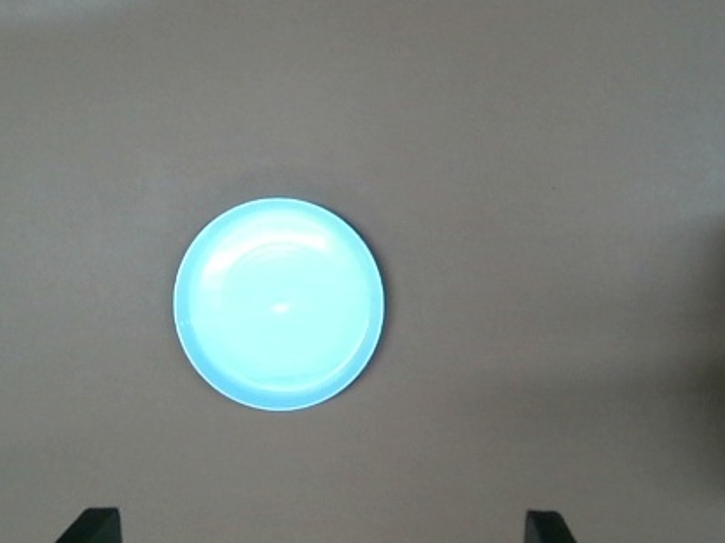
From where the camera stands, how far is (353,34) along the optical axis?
0.606m

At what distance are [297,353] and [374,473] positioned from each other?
0.128 meters

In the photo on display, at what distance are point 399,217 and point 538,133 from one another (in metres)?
0.140

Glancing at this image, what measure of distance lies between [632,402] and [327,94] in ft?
1.246

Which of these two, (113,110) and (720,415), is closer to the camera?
(720,415)

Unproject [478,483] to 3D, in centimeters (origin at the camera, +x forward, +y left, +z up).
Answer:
(60.0, -10.3, -18.9)

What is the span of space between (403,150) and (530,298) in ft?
0.559

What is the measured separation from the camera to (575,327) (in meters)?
0.592

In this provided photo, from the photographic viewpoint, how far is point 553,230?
0.593m

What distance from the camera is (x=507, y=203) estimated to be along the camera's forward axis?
0.596 metres

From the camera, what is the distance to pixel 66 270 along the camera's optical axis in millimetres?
629

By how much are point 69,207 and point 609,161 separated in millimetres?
484

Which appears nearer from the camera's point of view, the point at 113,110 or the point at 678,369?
the point at 678,369

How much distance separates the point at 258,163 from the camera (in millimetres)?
614

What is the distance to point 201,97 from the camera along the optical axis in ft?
2.026

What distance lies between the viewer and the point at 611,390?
590mm

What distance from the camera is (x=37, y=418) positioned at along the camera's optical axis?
633 millimetres

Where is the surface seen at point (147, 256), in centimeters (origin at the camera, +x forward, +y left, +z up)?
(62.3, 19.6, 1.3)

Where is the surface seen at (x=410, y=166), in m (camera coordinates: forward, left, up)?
(0.603, -0.042, 0.092)

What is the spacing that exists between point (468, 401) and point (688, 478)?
0.202m
